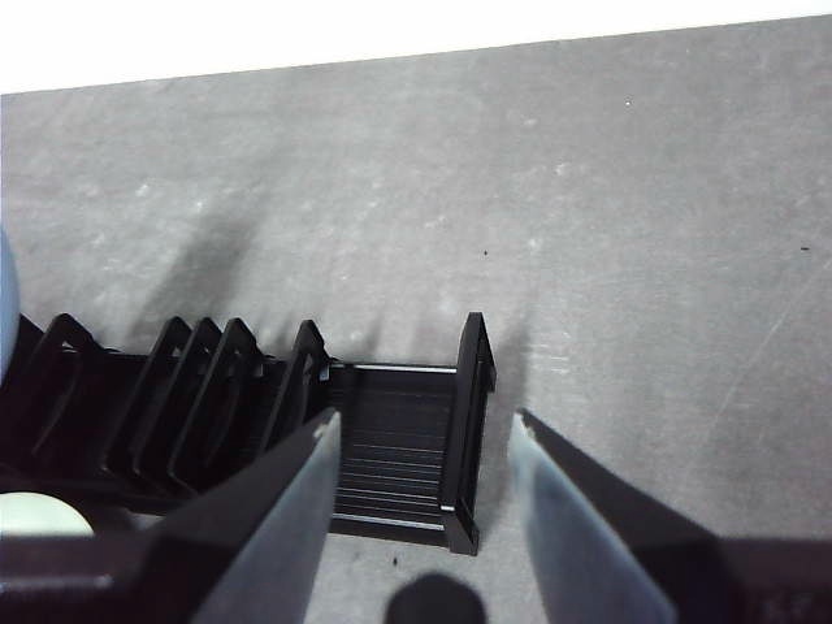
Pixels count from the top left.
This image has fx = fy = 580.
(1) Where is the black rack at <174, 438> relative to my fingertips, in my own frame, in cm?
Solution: Left 15.0 cm, then down 12.7 cm, then forward 18.6 cm.
